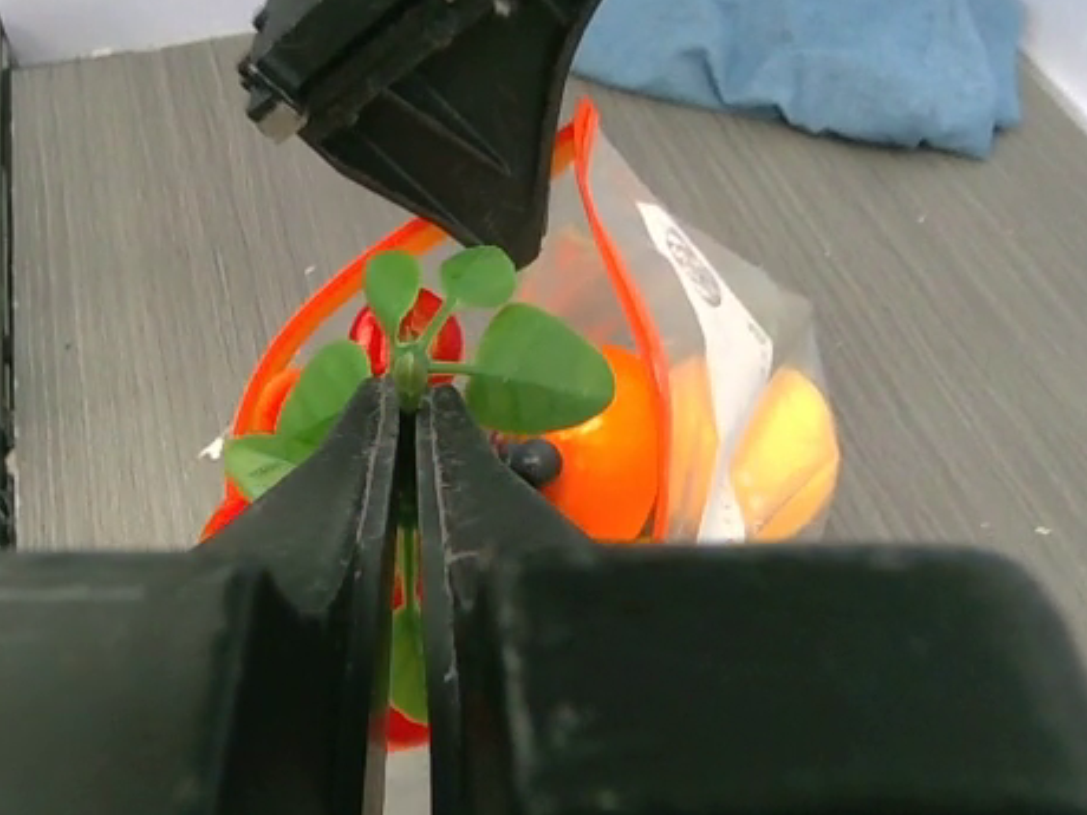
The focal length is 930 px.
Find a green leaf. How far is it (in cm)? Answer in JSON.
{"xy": [539, 379], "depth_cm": 15.3}
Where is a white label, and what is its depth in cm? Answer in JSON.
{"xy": [740, 350], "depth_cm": 25.7}
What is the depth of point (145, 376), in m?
0.496
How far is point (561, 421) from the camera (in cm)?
15.6
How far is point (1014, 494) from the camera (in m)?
0.467
